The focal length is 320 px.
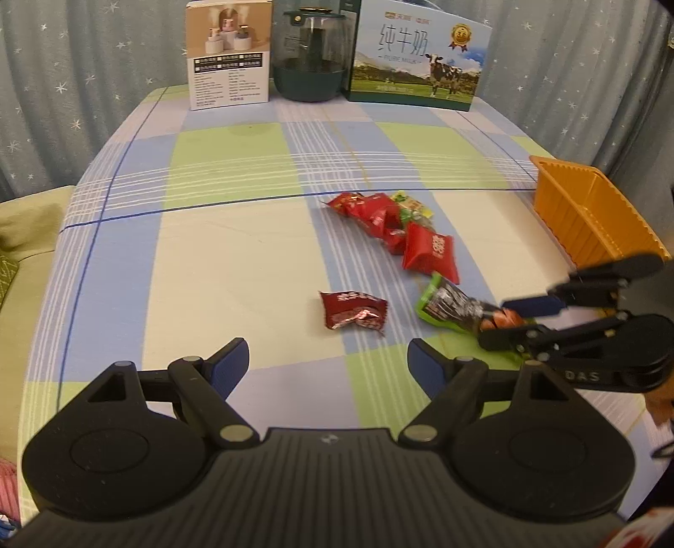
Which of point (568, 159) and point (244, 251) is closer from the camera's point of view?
point (244, 251)

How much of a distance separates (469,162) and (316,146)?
0.737 ft

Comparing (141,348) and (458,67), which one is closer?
(141,348)

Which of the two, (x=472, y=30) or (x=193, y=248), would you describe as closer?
(x=193, y=248)

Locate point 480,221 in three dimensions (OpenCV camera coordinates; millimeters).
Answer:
(172, -51, 326)

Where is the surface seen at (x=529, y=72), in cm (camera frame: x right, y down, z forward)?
(60.8, -58.6, 66.8)

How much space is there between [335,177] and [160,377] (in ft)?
0.98

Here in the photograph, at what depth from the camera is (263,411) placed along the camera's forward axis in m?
0.18

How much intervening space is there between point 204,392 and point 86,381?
18.1 centimetres

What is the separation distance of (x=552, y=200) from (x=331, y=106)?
1.220ft

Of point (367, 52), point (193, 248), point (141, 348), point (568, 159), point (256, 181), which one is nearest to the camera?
point (141, 348)

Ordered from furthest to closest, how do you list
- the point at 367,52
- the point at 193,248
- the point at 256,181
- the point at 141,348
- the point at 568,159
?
1. the point at 568,159
2. the point at 367,52
3. the point at 256,181
4. the point at 193,248
5. the point at 141,348

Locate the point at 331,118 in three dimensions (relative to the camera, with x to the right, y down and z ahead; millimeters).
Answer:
(4, -227, 446)

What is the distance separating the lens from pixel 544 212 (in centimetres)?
34.2

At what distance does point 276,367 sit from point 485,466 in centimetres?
17.3

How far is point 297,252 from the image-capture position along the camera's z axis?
26.9 cm

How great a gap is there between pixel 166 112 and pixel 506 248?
1.791 feet

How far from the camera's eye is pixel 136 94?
56.6 cm

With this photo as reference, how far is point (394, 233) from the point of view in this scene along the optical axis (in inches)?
10.43

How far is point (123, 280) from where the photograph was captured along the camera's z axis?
22.9 cm

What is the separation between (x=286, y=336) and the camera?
0.22m

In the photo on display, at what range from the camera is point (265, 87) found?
45.3cm

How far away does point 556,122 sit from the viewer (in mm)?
869
